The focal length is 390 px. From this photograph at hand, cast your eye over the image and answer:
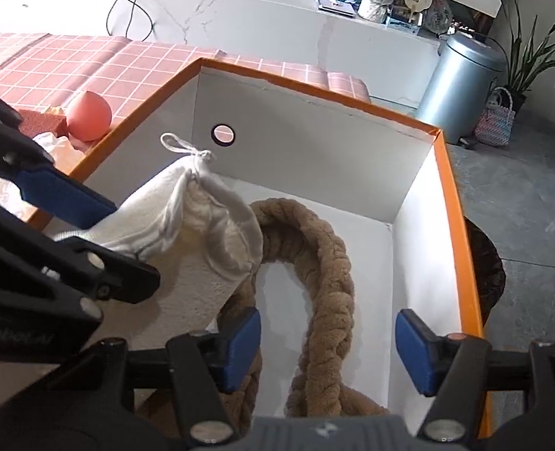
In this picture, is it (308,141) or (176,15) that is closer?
(308,141)

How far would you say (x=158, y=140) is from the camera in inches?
10.85

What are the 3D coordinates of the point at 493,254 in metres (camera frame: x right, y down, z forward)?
(0.386, 0.053, 0.646)

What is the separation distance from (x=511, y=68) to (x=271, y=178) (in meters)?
1.704

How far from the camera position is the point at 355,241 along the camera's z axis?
353 mm

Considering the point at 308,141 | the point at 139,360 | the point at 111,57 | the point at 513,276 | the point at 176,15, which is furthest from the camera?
the point at 176,15

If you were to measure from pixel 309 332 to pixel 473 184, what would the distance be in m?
1.240

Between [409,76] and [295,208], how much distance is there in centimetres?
146.3

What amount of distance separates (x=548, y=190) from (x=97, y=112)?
164.9 centimetres

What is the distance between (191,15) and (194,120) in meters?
1.311

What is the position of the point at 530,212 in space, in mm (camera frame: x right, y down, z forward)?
(900, -45, 1223)

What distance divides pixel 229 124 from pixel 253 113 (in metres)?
0.027

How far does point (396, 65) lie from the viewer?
1483 millimetres

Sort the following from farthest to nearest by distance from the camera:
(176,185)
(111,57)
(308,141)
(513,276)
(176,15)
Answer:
1. (176,15)
2. (513,276)
3. (111,57)
4. (308,141)
5. (176,185)

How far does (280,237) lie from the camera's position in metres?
0.301

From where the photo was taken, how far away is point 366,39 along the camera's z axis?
56.02 inches

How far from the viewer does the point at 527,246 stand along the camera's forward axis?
3.563 feet

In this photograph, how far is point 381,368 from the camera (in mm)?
266

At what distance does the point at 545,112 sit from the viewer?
1.795 metres

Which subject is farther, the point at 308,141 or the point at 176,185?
the point at 308,141

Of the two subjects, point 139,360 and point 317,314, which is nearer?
point 139,360

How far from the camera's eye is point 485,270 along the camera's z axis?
648 mm

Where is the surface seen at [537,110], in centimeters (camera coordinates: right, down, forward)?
(141.4, -64.6, 180.0)
